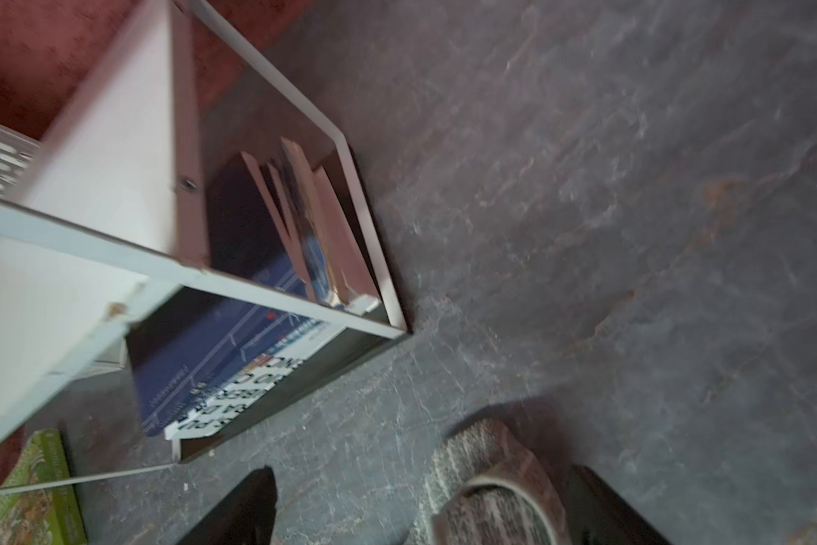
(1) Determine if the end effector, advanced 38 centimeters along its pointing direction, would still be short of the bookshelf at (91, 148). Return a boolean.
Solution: false
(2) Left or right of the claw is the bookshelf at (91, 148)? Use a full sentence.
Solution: To reach the bookshelf at (91, 148), the hand has to go left.
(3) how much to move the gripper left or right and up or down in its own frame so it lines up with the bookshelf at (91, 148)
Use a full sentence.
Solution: To line the gripper up with the bookshelf at (91, 148) in its own frame, it should move 19.3 centimeters to the left and 6.6 centimeters up.
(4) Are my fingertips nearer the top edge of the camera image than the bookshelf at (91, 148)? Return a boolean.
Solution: False.
